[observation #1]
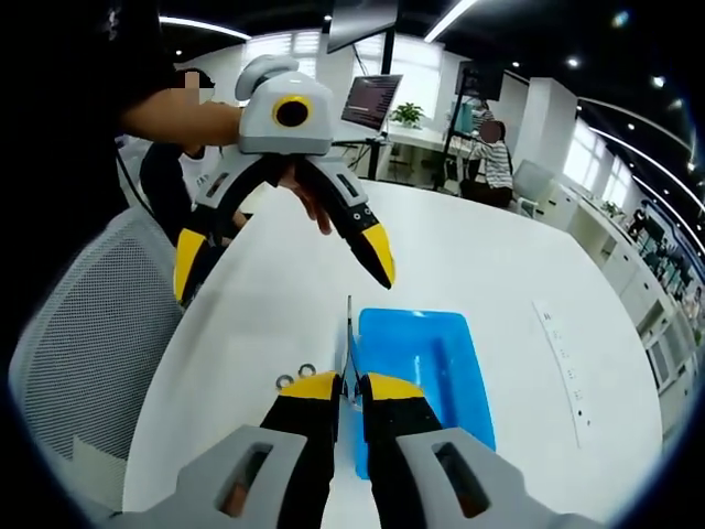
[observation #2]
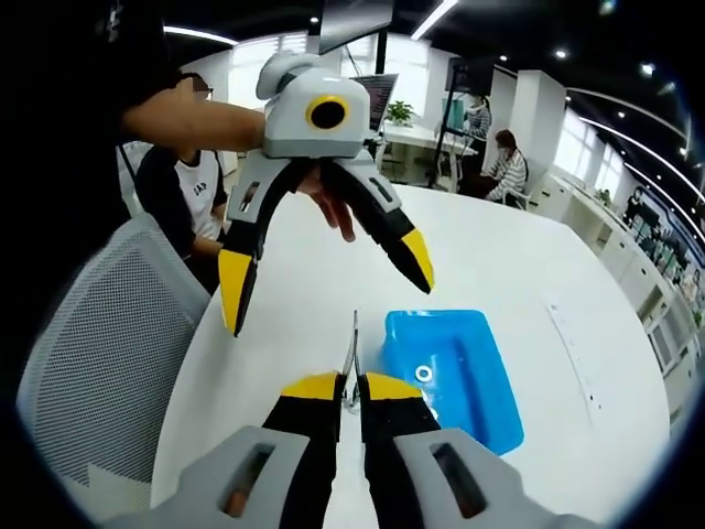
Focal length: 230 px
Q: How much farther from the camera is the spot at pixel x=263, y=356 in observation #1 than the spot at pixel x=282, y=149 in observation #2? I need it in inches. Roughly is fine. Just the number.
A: 4
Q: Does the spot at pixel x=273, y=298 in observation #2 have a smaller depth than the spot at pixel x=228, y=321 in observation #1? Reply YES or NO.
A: NO.
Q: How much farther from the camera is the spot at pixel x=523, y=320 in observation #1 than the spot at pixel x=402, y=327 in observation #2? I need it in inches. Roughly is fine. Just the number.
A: 3
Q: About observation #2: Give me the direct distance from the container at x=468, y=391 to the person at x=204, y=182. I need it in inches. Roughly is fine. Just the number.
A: 35
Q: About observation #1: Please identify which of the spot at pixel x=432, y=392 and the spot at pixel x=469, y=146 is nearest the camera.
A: spot at pixel x=432, y=392
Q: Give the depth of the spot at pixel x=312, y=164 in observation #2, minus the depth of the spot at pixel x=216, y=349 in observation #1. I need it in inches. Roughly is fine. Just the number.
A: -2
